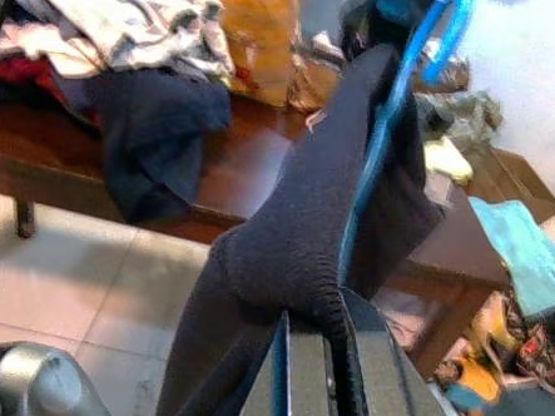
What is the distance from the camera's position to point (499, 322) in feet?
2.991

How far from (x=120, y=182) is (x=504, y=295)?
0.705 meters

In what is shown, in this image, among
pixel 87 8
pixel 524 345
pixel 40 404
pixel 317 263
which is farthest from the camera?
pixel 524 345

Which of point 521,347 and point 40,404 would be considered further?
point 521,347

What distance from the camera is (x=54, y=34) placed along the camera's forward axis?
2.132 ft

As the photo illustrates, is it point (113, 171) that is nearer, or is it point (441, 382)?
point (113, 171)

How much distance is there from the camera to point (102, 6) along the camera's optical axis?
0.657 m

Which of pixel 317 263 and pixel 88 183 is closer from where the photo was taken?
pixel 317 263

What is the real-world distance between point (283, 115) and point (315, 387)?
0.937 meters

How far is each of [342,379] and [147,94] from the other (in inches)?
24.93

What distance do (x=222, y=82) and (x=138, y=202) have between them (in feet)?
0.821

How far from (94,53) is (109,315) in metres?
0.881

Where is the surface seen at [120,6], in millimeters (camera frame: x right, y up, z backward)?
(-205, 264, -675)

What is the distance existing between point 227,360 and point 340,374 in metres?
0.037

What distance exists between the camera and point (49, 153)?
2.194ft

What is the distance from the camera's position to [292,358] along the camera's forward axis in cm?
7.8

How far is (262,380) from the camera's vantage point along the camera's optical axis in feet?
0.247

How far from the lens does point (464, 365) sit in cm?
94.9

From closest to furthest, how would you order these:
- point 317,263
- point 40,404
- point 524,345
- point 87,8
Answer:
point 317,263, point 40,404, point 87,8, point 524,345

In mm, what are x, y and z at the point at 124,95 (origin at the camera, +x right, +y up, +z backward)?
(-195, 142, -651)

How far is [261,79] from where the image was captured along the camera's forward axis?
37.09 inches

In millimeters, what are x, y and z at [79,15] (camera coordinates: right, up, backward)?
(-246, 238, -638)

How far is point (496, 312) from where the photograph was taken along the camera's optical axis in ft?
2.978
